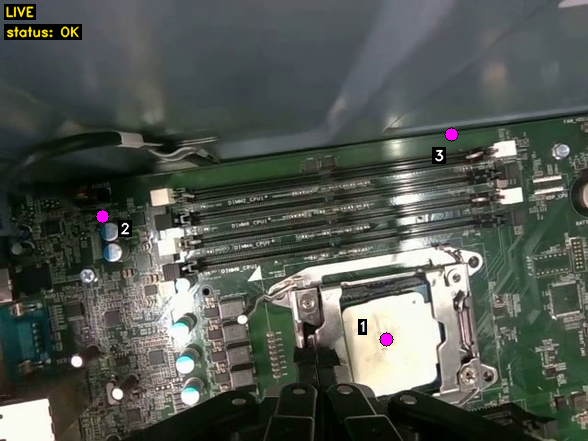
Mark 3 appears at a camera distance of 17.3 cm.
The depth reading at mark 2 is 16.4 cm.
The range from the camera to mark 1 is 16.4 cm.
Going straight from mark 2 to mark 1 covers 14.0 cm.
